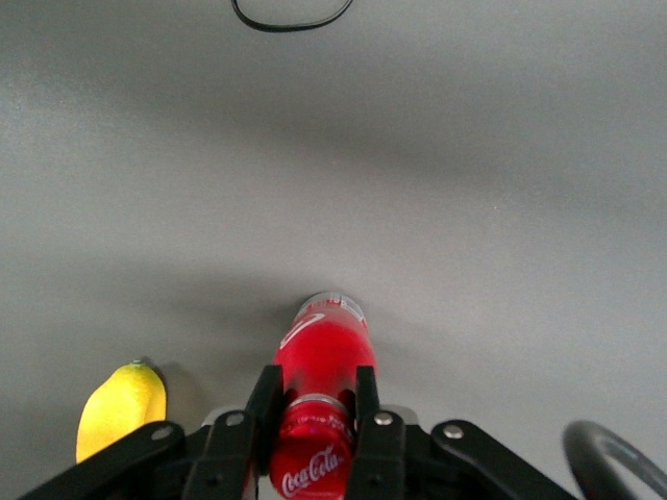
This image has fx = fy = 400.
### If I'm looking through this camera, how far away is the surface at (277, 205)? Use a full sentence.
From the lens, the surface at (277, 205) is about 297 mm away.

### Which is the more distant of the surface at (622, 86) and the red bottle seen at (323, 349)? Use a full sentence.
Of the surface at (622, 86) and the red bottle seen at (323, 349), the camera is farther from the surface at (622, 86).

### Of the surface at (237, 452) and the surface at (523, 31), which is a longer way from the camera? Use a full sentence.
Of the pair the surface at (237, 452) and the surface at (523, 31), the one farther out is the surface at (523, 31).

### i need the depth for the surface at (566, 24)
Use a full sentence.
In camera coordinates, the surface at (566, 24) has a depth of 298 mm.

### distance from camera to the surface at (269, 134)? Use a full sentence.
The distance from the camera to the surface at (269, 134) comes out to 294 mm.

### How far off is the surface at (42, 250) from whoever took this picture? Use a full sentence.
From the viewpoint of this photo, the surface at (42, 250) is 293 mm away.

